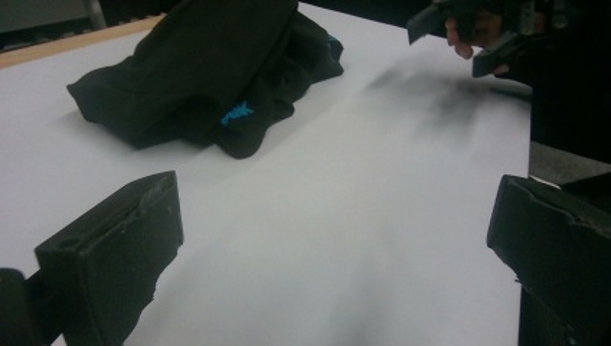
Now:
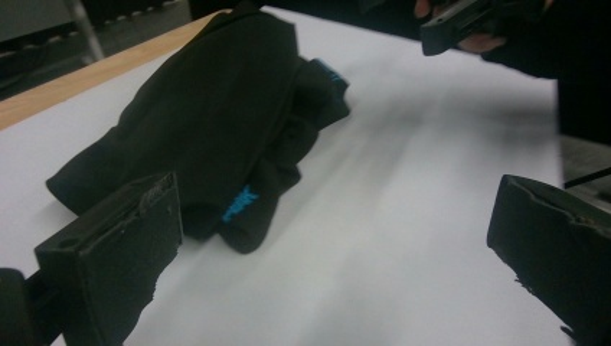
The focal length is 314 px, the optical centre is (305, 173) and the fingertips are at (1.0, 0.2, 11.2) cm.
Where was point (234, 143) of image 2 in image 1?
[236, 58]
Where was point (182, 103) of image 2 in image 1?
[192, 33]
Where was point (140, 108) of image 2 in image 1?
[154, 41]
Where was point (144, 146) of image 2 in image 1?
[157, 65]
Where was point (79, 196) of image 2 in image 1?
[97, 99]
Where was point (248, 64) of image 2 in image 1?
[252, 0]
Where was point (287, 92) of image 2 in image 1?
[283, 27]
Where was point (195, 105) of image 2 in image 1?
[204, 34]
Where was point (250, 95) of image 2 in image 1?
[252, 23]
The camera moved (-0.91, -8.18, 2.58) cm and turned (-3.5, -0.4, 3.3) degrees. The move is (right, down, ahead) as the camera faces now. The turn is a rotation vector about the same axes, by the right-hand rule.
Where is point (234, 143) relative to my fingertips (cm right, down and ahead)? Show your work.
Match in image 1: (236, 58)
Lens distortion: small
With the camera's turn undone = (236, 58) rotated by (3.5, 0.4, -3.3) degrees = (229, 40)
Disparity in y = 40 − 143 = -103 px
Pixels from centre = 40 − 173 = -133 px
Depth = (focal length × move down − pixels from centre × move ahead) / disparity = (314 × (-8.18) − (-133) × 2.58) / (-103) = (-2568.52 − (-343.14)) / (-103) = -2225.38 / (-103) = 21.6 cm
Right of the camera = (x − centre x) × depth / focal length = (234 − 305) × 21.6 / 314 = -4.9 cm
Down from the camera = (y − centre y) × depth / focal length = (143 − 173) × 21.6 / 314 = -2.1 cm
From the fingertips = (right, down, depth) − fingertips = (-4.9, -2.1, 21.6) − (1.0, 0.2, 11.2) = (-5.9, -2.3, 10.4) cm
Between the fingers? no
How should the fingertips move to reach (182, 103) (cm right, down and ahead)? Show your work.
Match in image 1: (192, 33)
Lens distortion: small
With the camera's turn undone = (192, 33) rotated by (3.5, 0.4, -3.3) degrees = (183, 17)
Disparity in y = 17 − 103 = -86 px
Pixels from centre = 17 − 173 = -156 px
Depth = (focal length × move down − pixels from centre × move ahead) / disparity = (314 × (-8.18) − (-156) × 2.58) / (-86) = (-2568.52 − (-402.48)) / (-86) = -2166.04 / (-86) = 25.2 cm
Right of the camera ≈ -10.0 cm
Down from the camera ≈ -5.7 cm
From the fingertips = (right, down, depth) − fingertips = (-10.0, -5.7, 25.2) − (1.0, 0.2, 11.2) = (-11.0, -5.9, 14.0) cm
Between the fingers? no
